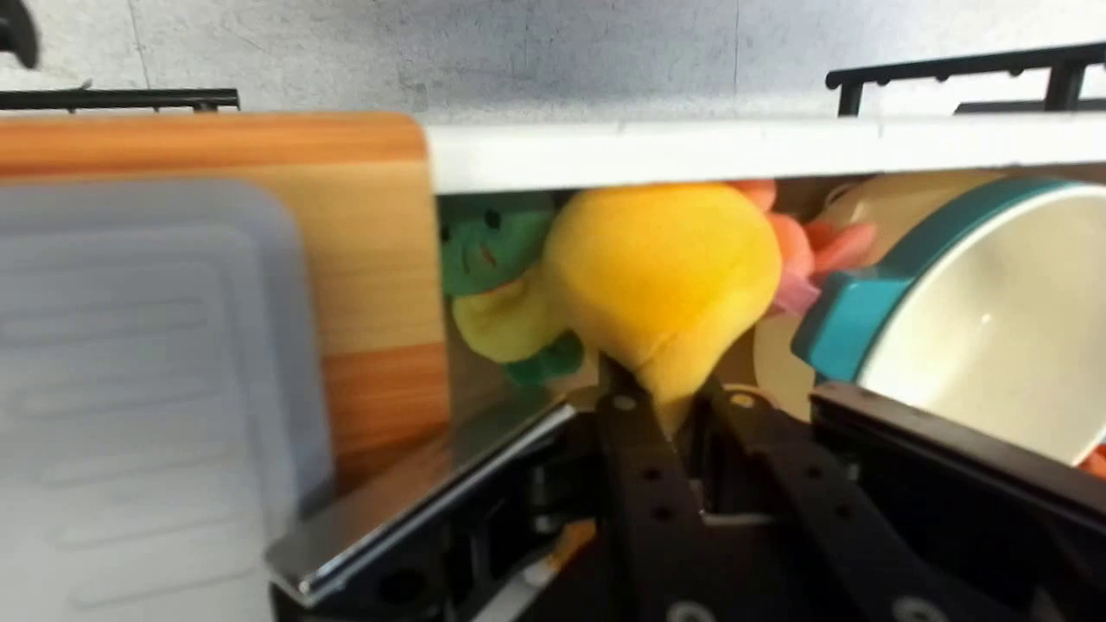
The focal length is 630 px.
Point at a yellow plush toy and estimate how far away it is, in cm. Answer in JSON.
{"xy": [662, 262], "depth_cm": 13.3}
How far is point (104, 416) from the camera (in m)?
0.082
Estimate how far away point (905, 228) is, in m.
0.176
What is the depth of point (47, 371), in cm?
7.8
